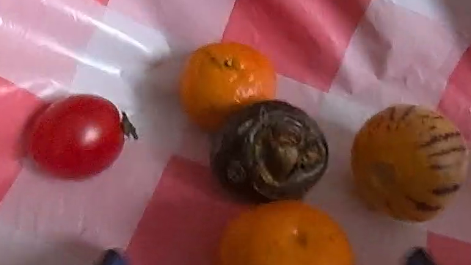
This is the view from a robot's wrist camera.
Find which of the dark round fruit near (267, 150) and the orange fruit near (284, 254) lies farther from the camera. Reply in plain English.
Between the dark round fruit near (267, 150) and the orange fruit near (284, 254), the object deeper in the scene is the dark round fruit.

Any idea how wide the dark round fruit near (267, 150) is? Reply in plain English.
To grasp the dark round fruit near (267, 150), the gripper must open about 3.9 centimetres.

